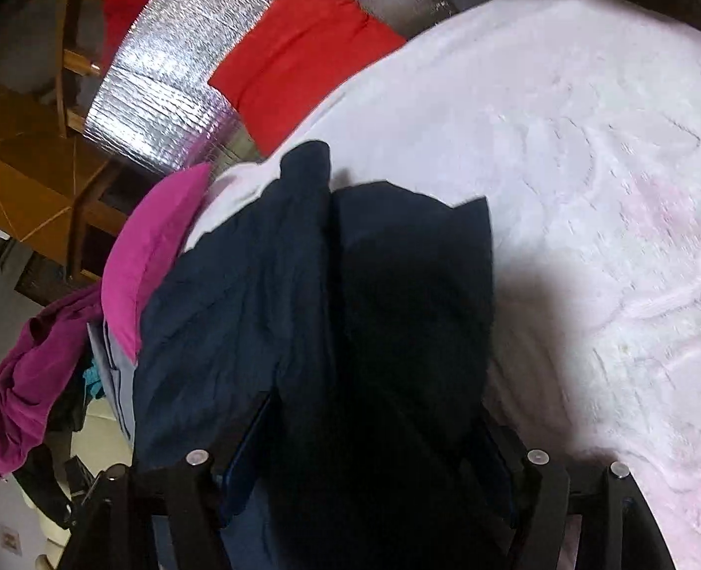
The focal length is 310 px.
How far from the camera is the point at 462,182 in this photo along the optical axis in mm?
164

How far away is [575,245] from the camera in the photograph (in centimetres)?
10.3

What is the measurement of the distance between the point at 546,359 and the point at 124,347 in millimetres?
671

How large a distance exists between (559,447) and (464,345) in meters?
0.05

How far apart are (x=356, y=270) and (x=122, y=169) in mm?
1133

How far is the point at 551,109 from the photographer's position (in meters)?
0.14

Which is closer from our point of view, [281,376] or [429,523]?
[429,523]

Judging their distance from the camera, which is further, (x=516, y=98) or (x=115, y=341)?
(x=115, y=341)

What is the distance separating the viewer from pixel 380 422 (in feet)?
0.30

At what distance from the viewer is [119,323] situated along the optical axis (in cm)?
47.9

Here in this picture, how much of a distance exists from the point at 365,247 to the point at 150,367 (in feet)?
0.68

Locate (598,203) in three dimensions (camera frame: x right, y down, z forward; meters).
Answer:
(0.109, -0.040, 0.100)

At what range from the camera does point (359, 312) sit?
0.379ft

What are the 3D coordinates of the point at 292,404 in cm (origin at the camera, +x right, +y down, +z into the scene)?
(-2.1, 4.3, 10.3)

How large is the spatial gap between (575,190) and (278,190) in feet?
0.57

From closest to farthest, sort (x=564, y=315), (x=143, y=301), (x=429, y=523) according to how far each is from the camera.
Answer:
(x=429, y=523) < (x=564, y=315) < (x=143, y=301)

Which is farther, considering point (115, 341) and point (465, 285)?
point (115, 341)

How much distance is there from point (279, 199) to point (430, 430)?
0.16 metres

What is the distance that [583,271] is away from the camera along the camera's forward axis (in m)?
0.10

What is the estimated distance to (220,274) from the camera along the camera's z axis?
0.20 metres

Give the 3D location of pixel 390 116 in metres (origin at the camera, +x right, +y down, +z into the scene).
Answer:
(0.038, -0.169, 0.270)

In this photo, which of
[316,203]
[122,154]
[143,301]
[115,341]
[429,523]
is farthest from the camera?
[122,154]

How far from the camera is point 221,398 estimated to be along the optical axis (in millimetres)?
142
